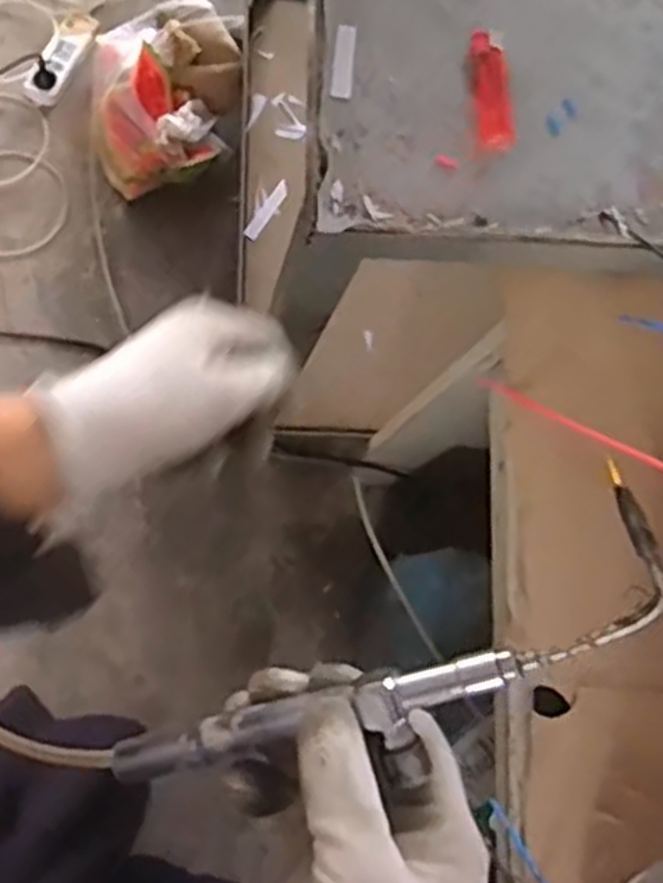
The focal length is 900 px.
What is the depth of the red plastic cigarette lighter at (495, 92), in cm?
58.6
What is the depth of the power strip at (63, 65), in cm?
149.0
